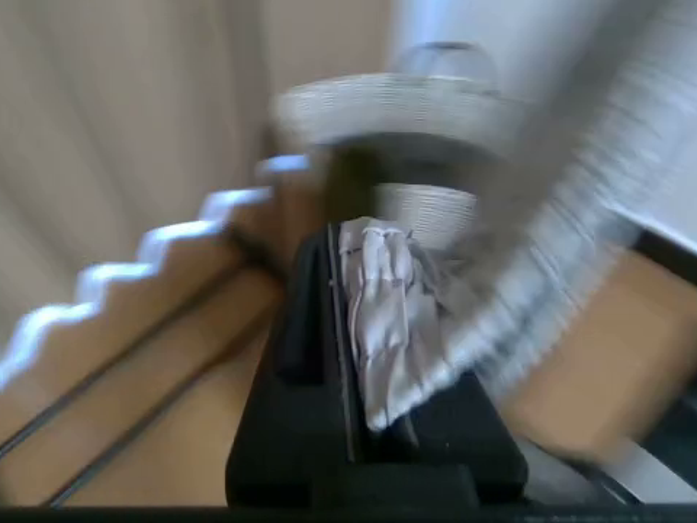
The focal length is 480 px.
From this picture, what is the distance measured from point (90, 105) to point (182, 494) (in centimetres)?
74.5

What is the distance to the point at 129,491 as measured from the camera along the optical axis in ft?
2.875

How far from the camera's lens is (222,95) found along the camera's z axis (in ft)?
3.315

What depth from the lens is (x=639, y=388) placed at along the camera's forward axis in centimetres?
111.1

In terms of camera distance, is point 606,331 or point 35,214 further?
point 606,331

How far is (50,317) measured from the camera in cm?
104.0

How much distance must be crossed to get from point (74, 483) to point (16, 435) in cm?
17.4

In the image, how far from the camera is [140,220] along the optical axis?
106.5 centimetres

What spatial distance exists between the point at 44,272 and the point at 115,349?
0.747 feet

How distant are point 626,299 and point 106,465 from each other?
1235 mm

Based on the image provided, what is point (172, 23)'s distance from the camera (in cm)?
83.5

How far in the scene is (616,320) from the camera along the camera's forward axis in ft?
3.896

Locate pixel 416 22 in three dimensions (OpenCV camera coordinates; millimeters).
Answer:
(191, -692, 1393)

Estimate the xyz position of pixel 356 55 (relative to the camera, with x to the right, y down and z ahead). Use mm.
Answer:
(17, -547, 1270)

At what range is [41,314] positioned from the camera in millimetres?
1025

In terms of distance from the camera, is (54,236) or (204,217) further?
(204,217)

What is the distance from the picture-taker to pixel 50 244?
3.029ft

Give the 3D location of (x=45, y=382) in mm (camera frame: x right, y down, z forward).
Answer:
(-664, 266, 987)

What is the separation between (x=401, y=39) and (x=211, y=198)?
72.1 cm

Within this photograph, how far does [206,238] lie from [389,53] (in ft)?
2.447
